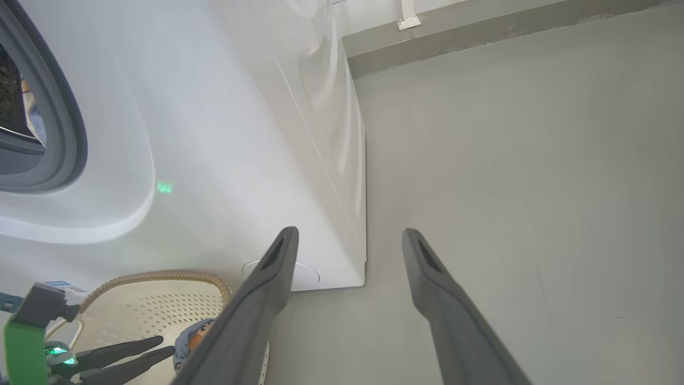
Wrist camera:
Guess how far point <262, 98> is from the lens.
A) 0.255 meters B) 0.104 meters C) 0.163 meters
C) 0.163 meters
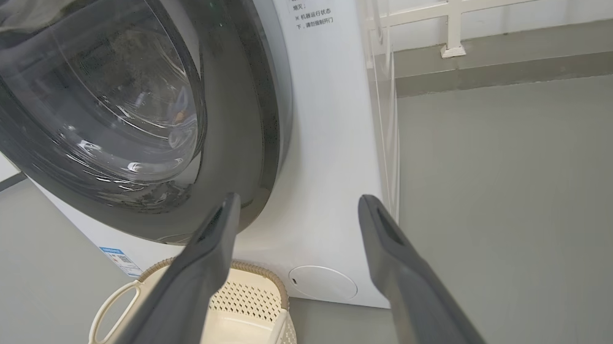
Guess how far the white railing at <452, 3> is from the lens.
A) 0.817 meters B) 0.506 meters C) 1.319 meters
A) 0.817 meters
